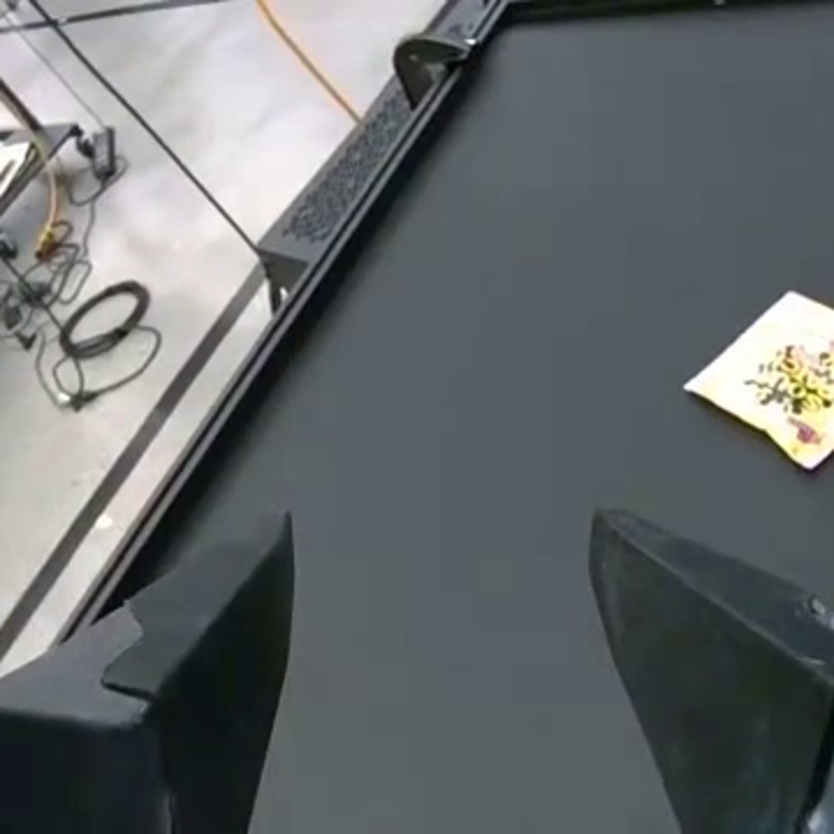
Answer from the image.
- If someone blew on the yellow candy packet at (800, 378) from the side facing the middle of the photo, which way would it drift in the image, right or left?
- Right.
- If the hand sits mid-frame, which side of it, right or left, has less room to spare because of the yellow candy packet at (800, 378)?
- Right.
